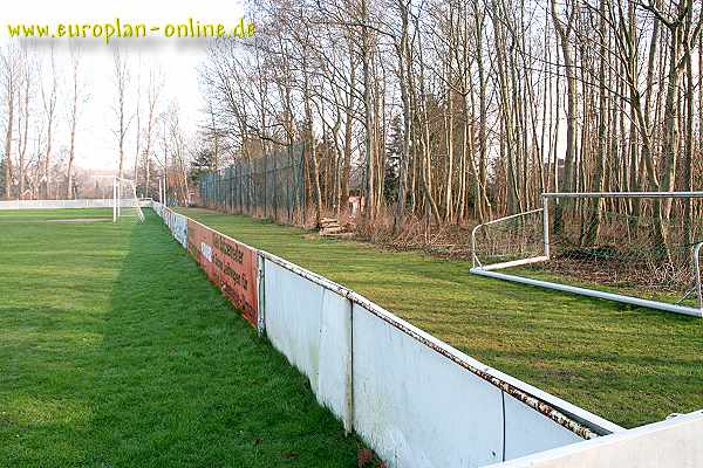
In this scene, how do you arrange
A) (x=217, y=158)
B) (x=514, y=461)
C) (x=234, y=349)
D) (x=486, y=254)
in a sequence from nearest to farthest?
(x=514, y=461) → (x=234, y=349) → (x=486, y=254) → (x=217, y=158)

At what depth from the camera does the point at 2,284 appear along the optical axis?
11156 millimetres

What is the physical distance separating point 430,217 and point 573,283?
8.66 metres

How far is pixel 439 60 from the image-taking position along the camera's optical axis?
898 inches

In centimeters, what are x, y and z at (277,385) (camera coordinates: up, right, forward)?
(-122, -60, 516)

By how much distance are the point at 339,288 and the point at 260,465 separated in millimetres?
1178

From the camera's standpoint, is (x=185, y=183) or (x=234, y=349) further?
(x=185, y=183)

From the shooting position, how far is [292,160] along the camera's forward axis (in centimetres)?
2920

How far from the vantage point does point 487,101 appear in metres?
24.0

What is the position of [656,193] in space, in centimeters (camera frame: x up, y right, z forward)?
(53, 399, 840)

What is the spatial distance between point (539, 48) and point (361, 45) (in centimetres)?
700

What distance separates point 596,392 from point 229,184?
1788 inches

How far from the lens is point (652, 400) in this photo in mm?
4543

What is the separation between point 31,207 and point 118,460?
232ft

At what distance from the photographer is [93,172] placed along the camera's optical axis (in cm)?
7931

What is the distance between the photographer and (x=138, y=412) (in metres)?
4.60

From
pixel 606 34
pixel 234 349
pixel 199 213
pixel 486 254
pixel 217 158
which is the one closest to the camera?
pixel 234 349

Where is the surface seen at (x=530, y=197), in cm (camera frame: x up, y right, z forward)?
(131, 635, 2286)

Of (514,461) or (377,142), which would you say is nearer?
(514,461)

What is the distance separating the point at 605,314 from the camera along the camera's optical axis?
779cm

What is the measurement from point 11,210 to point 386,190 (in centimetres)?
4301

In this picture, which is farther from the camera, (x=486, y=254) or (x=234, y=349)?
(x=486, y=254)

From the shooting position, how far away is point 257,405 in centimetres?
473
